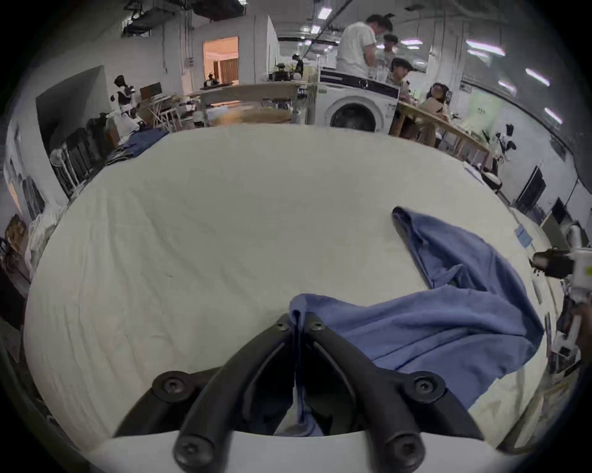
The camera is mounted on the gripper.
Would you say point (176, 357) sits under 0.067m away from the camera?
No.
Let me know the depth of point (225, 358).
0.138m.
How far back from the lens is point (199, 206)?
0.271m.
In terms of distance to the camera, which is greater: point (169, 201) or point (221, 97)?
Point (221, 97).
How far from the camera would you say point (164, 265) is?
0.194m.
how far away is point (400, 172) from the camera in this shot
0.412m.
